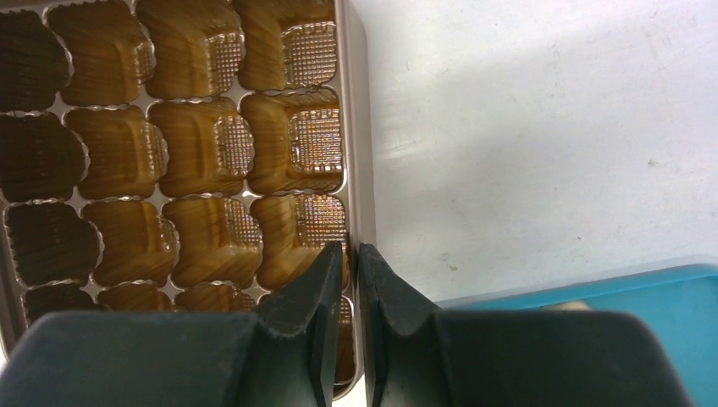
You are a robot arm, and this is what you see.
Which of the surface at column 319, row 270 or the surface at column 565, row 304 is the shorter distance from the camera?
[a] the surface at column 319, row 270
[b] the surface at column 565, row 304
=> a
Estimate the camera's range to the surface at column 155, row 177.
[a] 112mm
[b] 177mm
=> b
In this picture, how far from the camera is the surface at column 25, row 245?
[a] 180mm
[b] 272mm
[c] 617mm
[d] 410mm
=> a
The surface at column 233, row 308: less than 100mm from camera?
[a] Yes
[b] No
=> b
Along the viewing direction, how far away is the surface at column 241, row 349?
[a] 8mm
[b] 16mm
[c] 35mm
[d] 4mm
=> c
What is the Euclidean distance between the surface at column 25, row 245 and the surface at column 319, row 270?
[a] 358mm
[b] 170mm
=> b
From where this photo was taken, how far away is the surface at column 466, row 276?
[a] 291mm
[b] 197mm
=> b
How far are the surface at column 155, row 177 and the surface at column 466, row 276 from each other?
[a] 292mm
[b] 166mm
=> b
